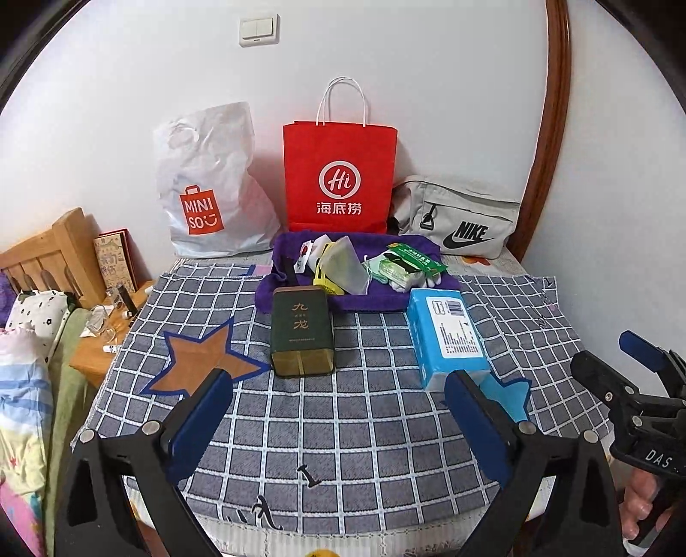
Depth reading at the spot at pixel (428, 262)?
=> approximately 0.49 meters
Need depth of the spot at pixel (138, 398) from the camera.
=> approximately 0.27 meters
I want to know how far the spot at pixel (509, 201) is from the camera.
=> approximately 0.54 meters
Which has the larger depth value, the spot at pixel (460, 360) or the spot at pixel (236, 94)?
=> the spot at pixel (236, 94)
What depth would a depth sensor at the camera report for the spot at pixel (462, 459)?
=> approximately 0.26 meters
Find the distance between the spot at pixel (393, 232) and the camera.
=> approximately 0.65 meters
